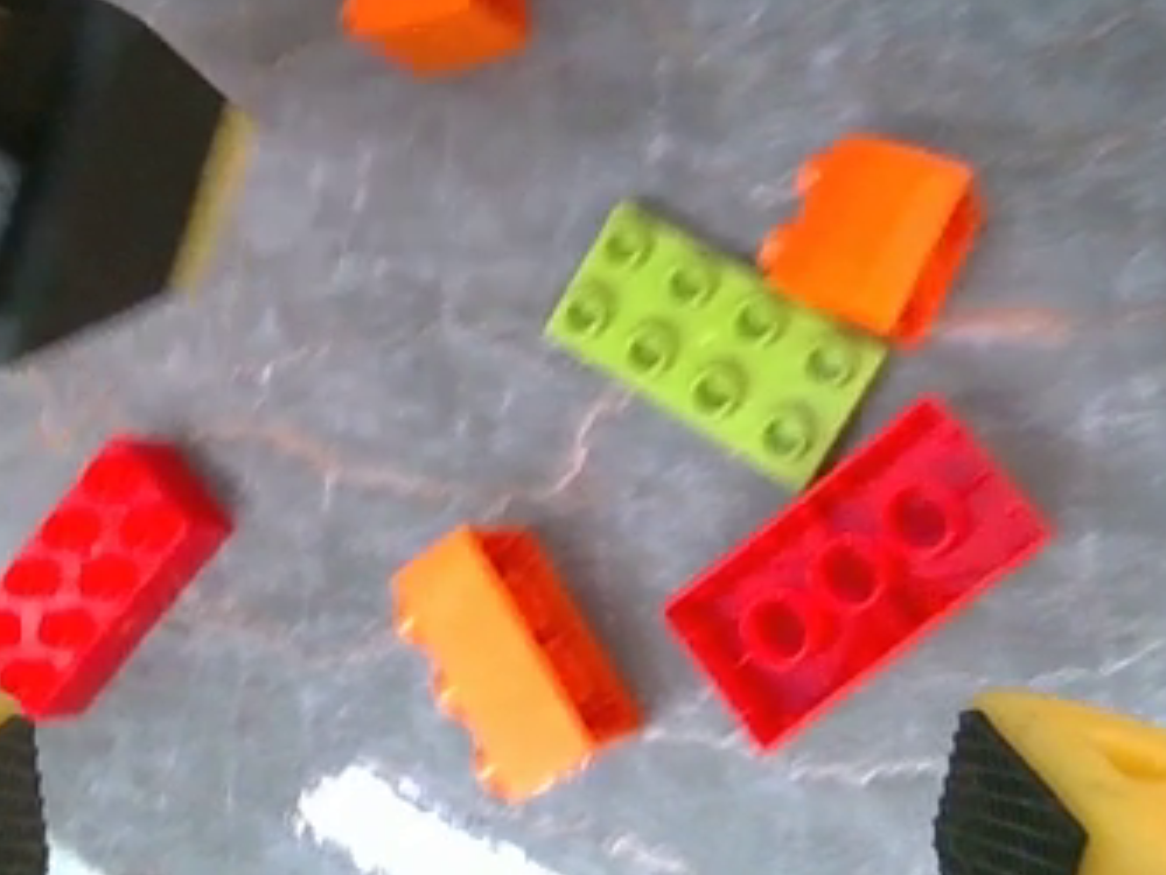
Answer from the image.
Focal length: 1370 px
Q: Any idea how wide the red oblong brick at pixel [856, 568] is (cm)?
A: roughly 3.0cm
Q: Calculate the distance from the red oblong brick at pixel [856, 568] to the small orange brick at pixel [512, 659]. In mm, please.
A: Roughly 65mm.
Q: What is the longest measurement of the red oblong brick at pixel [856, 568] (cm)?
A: Roughly 6.4cm.
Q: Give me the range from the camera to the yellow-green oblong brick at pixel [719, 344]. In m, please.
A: I'd say 0.272m.
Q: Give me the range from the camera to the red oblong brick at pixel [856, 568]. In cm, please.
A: 24.4cm from the camera.
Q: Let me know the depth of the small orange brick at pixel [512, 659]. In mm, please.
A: The small orange brick at pixel [512, 659] sits about 255mm away.
